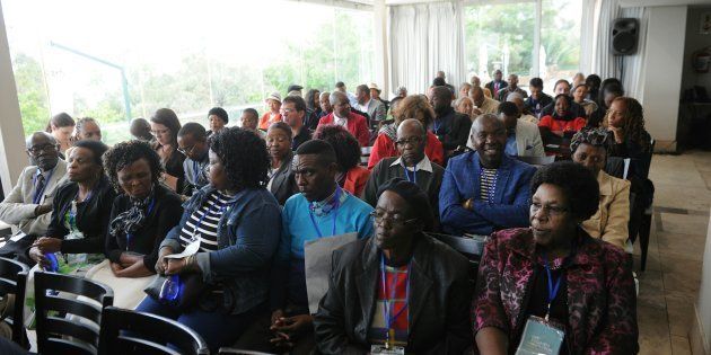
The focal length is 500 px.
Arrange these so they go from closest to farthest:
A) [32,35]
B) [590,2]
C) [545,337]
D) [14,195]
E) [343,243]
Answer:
1. [545,337]
2. [343,243]
3. [14,195]
4. [32,35]
5. [590,2]

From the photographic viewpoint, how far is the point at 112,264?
96.7 inches

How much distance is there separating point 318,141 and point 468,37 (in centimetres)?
954

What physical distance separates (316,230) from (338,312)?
49 centimetres

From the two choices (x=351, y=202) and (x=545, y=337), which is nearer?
(x=545, y=337)

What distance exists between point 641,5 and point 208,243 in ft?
29.9

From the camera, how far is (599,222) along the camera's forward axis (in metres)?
2.69

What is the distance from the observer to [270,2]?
790 centimetres

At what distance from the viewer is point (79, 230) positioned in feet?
9.14

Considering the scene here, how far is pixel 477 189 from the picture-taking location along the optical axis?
275 centimetres

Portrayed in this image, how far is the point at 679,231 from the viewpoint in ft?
15.4

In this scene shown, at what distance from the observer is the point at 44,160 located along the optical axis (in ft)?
11.1

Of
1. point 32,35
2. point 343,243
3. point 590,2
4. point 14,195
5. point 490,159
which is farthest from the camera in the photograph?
point 590,2

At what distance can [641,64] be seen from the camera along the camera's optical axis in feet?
30.1

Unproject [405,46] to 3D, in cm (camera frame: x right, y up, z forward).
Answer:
(115, 300, 1144)

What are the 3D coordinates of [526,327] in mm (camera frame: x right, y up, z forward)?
(563, -494, 1642)

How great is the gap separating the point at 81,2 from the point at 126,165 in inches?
149

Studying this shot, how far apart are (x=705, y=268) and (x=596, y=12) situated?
27.2 feet

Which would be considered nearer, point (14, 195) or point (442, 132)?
point (14, 195)

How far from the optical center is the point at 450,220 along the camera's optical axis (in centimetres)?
273

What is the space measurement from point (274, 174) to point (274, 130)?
330 millimetres

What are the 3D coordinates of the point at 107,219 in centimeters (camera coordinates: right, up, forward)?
(-137, -23, 276)

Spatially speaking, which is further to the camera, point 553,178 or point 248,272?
point 248,272
